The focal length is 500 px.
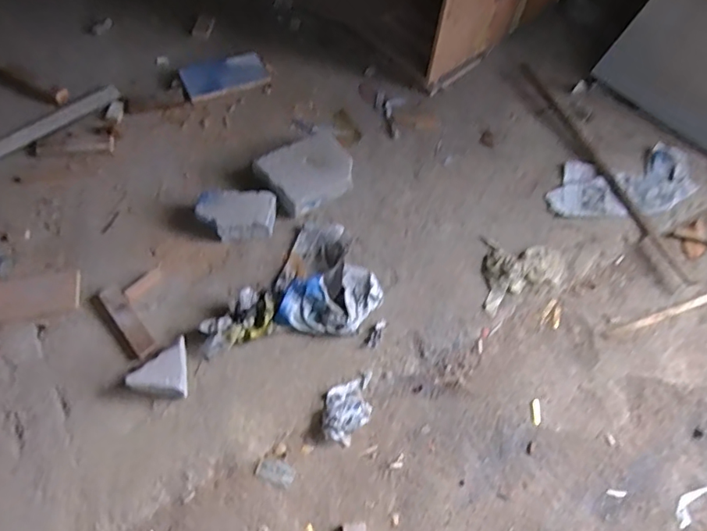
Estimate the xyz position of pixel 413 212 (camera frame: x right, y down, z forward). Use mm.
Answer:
(175, -155, 1456)

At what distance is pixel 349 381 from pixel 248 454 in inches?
11.18

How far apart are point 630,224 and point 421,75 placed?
807 millimetres

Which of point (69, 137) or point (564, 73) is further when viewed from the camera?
point (564, 73)

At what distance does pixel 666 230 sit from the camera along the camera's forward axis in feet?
4.818

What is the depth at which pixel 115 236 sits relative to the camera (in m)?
1.377

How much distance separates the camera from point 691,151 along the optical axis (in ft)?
5.133

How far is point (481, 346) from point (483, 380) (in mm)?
88

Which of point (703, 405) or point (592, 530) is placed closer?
point (592, 530)

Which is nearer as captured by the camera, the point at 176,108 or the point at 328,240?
the point at 328,240

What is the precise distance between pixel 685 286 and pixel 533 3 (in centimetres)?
108.2

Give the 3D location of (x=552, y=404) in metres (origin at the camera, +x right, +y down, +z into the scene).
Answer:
(0.495, 0.347, 1.252)

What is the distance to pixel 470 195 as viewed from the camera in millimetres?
1490

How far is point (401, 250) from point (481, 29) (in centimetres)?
80.6

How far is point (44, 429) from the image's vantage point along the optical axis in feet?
3.731

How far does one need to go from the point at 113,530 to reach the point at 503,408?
927 millimetres

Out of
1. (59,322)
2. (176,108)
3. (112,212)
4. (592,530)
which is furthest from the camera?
(176,108)

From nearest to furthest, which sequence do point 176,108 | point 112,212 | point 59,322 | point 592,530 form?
point 592,530 → point 59,322 → point 112,212 → point 176,108

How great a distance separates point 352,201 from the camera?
1.477 meters

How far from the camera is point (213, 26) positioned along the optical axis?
179.8 cm

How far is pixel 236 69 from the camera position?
1.676m

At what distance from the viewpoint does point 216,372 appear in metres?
1.205

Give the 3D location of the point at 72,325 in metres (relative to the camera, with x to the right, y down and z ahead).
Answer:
(-0.688, 0.146, 1.232)
